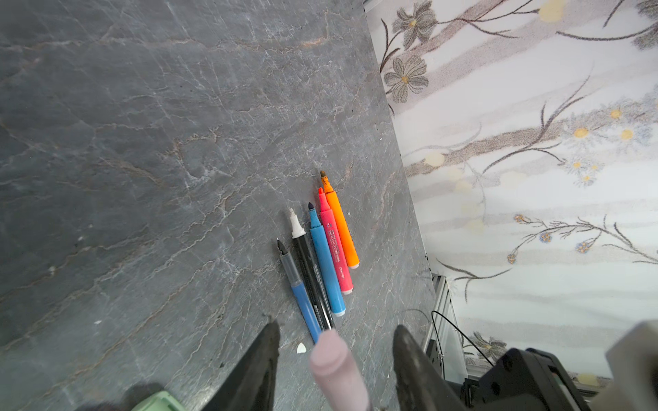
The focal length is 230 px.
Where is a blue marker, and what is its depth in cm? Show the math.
Position in the image: (327, 270)
Endpoints: (309, 202), (340, 315)
Span in the image = √((340 − 309)² + (315 − 202)²) = 117 px
Actual span ≈ 12.1 cm
Distance from the camera = focal length × actual span / span in the image = 230 × 12.1 / 117 = 23.8 cm
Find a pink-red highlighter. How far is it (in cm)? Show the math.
Position in the image: (327, 217)
Endpoints: (319, 188), (348, 293)
Span in the image = √((348 − 319)² + (293 − 188)²) = 109 px
Actual span ≈ 12.1 cm
Distance from the camera = focal length × actual span / span in the image = 230 × 12.1 / 109 = 25.5 cm
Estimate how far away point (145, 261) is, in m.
0.137
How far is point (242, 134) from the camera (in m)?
0.204
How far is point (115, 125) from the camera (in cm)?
13.6
